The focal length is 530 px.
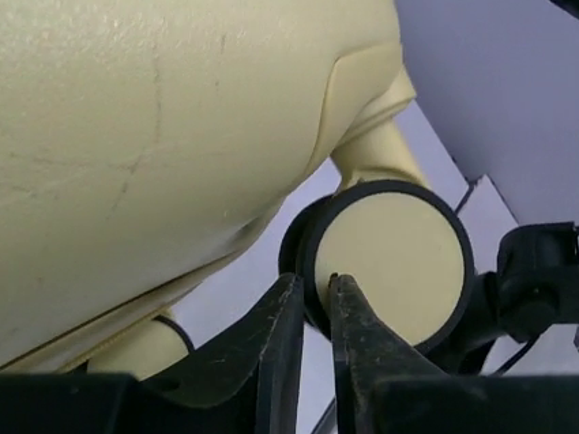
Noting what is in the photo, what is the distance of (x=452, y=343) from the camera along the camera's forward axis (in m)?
0.51

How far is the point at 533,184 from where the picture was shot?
71.7 cm

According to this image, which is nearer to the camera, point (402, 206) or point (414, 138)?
point (402, 206)

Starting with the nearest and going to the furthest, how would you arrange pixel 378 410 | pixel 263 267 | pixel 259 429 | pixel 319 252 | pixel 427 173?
pixel 378 410
pixel 259 429
pixel 319 252
pixel 263 267
pixel 427 173

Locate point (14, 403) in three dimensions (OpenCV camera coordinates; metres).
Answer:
(-0.017, 0.012, 0.034)

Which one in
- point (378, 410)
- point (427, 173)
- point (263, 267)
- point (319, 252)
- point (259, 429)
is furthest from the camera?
point (427, 173)

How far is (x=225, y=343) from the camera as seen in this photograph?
0.310 ft

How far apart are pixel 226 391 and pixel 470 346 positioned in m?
0.48

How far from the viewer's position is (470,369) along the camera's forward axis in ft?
1.76

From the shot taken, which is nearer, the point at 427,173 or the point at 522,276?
the point at 522,276

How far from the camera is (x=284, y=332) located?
101mm

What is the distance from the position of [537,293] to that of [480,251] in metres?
0.22

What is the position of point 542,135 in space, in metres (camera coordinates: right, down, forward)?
(0.338, -0.109, 0.683)

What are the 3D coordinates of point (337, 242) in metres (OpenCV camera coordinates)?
(0.016, 0.009, 0.176)

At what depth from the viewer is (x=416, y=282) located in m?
0.18

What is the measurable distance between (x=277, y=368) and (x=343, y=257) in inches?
3.60

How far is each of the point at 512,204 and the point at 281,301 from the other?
0.70m

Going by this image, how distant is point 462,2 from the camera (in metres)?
0.67

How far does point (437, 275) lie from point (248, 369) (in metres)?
0.12

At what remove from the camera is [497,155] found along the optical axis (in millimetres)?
723

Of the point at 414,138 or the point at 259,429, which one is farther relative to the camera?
the point at 414,138

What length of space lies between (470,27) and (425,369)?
2.246 feet

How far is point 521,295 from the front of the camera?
1.419 feet
